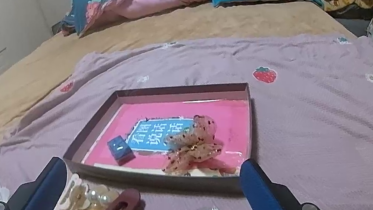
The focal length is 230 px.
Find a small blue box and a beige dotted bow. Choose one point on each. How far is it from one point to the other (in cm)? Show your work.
Small blue box: at (120, 148), depth ≈ 37.8 cm
Beige dotted bow: at (192, 143), depth ≈ 34.9 cm
Gap across the image ≈ 11.7 cm
Depth gap = 37.8 - 34.9 = 2.9 cm
Distance = √(gap across the image² + depth gap²) = √(11.7² + 2.9²) = 12.1 cm
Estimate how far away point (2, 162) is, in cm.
45.5
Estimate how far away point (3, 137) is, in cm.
55.2
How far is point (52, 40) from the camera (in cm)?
163.5
